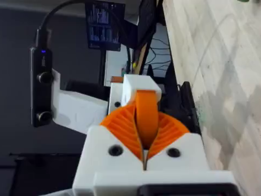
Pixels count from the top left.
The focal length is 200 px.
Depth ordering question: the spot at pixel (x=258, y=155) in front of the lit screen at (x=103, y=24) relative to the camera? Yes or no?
Yes.
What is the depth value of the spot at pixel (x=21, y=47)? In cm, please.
About 238.9 cm from the camera.
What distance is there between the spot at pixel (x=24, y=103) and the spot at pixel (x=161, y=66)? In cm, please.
Looks like 171.3 cm.
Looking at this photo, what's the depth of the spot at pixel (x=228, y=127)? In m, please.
About 0.315 m.
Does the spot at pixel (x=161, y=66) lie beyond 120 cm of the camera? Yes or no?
Yes.
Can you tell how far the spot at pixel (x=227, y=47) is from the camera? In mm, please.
That's 327 mm.
